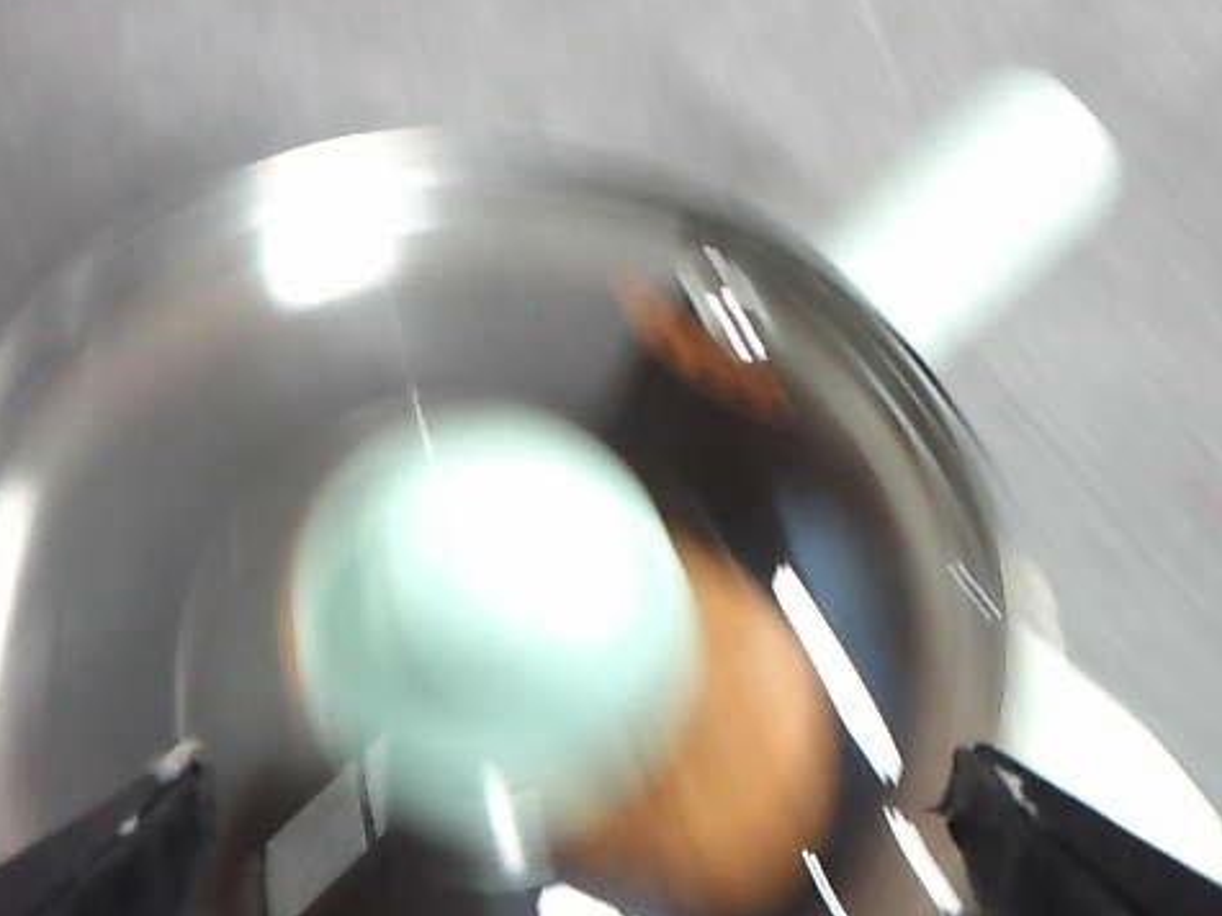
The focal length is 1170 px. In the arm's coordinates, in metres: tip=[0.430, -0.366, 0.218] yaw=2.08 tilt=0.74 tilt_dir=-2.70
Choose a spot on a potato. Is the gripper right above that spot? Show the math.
Potato: at (734, 752)
Where the gripper would land: (575, 834)
Offset right in the picture ≈ 0.024 m
Offset up in the picture ≈ 0.013 m
Picture right, in the arm's axes = (cos(yaw), sin(yaw)) = (cos(2.08), sin(2.08)) = (-0.487, 0.873)
Picture up, in the arm's axes = (-sin(yaw), cos(yaw)) = (-0.873, -0.487)
Move = offset right · picture right + offset up · picture up = 0.024 · (-0.487, 0.873) + 0.013 · (-0.873, -0.487) = (-0.023, 0.015) m
Target = tip + move = (0.430, -0.366) + (-0.023, 0.015) = (0.407, -0.351) m
Length of the move = √((-0.023)² + 0.015²) = 0.027 m
Lined up (within 0.02 m)? 0.027 ≥ 0.02, so no
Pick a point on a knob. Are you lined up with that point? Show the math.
Knob: at (490, 611)
Where the gripper would land: (575, 834)
Offset right in the picture ≈ -0.012 m
Offset up in the picture ≈ 0.020 m
Picture right, in the arm's axes = (cos(yaw), sin(yaw)) = (cos(2.08), sin(2.08)) = (-0.487, 0.873)
Picture up, in the arm's axes = (-sin(yaw), cos(yaw)) = (-0.873, -0.487)
Move = offset right · picture right + offset up · picture up = -0.012 · (-0.487, 0.873) + 0.020 · (-0.873, -0.487) = (-0.012, -0.020) m
Target = tip + move = (0.430, -0.366) + (-0.012, -0.020) = (0.418, -0.386) m
Length of the move = √((-0.012)² + (-0.020)²) = 0.023 m
Lined up (within 0.02 m)? 0.023 ≥ 0.02, so no
